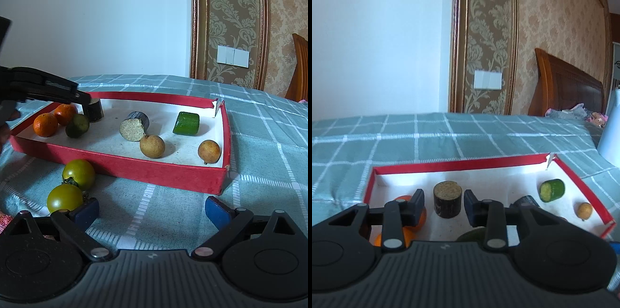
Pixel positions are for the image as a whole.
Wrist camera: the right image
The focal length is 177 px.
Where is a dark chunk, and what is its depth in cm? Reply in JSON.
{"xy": [448, 201], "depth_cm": 19.1}
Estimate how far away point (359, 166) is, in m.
0.295
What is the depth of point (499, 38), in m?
0.726
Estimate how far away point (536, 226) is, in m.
0.069
